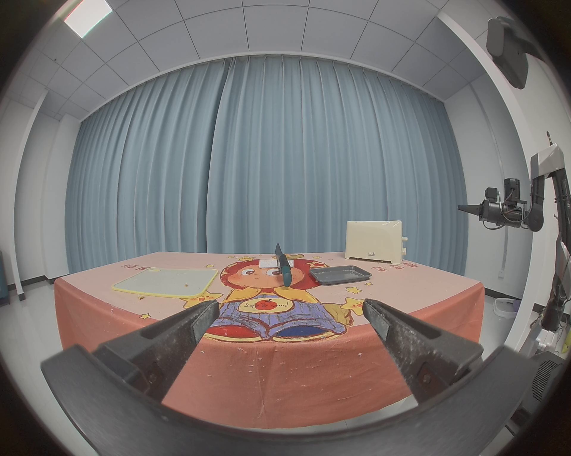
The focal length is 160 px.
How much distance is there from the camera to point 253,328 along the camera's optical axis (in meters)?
0.20

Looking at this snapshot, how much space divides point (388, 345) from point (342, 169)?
141.5 cm

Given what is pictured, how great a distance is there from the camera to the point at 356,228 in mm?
591

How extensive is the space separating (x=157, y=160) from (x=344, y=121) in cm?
187.4

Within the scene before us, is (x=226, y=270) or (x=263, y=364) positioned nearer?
(x=263, y=364)

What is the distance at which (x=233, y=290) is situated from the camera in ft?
1.08

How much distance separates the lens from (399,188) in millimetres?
1294

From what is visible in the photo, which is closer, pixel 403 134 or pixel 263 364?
pixel 263 364

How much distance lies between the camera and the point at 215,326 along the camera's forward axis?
0.20m

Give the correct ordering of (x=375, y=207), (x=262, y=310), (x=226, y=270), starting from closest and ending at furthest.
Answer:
(x=262, y=310)
(x=226, y=270)
(x=375, y=207)

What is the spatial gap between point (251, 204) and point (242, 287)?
0.98 m

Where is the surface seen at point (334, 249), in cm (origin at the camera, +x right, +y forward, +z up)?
(41.9, 126.4, -19.0)

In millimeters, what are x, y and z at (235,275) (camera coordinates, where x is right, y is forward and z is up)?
(-142, 428, -144)

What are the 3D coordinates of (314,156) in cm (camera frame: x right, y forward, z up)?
(25.8, 125.8, 61.2)

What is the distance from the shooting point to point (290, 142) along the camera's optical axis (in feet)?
4.11

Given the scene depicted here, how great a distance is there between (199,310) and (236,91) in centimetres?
187.7

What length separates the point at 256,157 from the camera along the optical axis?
1.22m

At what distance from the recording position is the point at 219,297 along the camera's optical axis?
0.949 feet

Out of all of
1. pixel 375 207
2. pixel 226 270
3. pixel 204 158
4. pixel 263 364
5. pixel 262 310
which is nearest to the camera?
pixel 263 364

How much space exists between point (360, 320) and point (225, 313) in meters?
0.22

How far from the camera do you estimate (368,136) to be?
1270 mm

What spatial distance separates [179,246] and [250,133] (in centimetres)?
117.9
